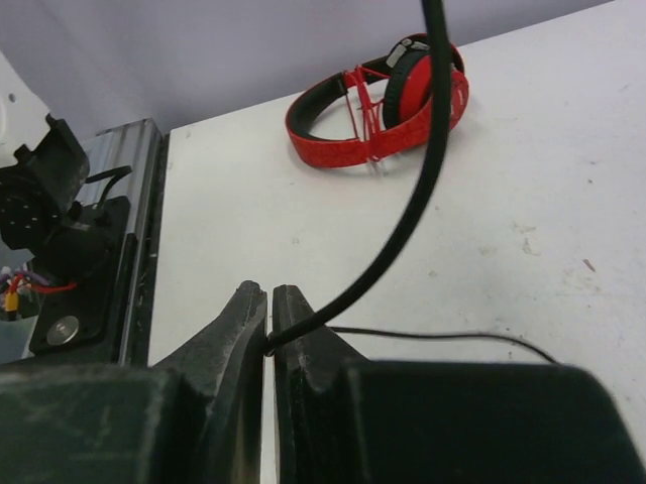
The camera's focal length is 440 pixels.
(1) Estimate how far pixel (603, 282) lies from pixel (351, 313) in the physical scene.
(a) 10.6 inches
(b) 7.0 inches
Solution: (b) 7.0 inches
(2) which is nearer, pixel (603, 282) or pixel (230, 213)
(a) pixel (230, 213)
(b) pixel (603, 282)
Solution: (b) pixel (603, 282)
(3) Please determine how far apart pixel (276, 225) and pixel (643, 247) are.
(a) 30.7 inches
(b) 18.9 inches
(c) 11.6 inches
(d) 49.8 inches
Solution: (c) 11.6 inches
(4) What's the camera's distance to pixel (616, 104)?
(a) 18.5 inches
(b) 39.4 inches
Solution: (a) 18.5 inches
